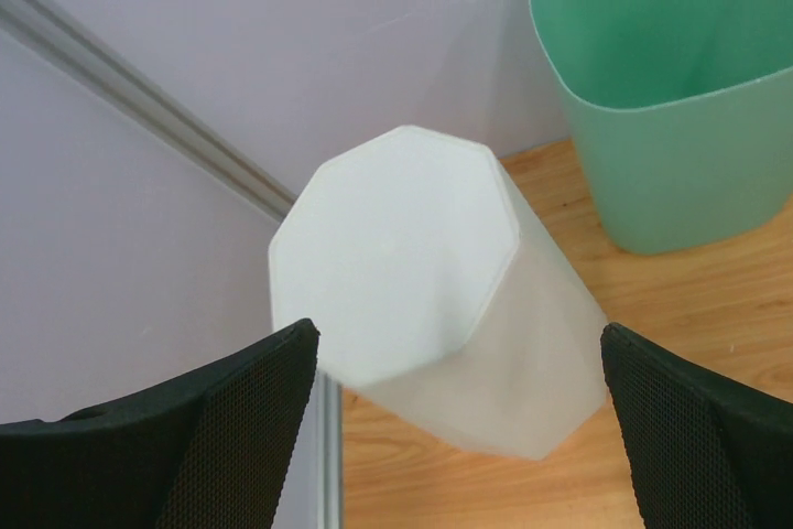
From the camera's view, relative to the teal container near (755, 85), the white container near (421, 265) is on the left.
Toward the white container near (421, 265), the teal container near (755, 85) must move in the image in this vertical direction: down.
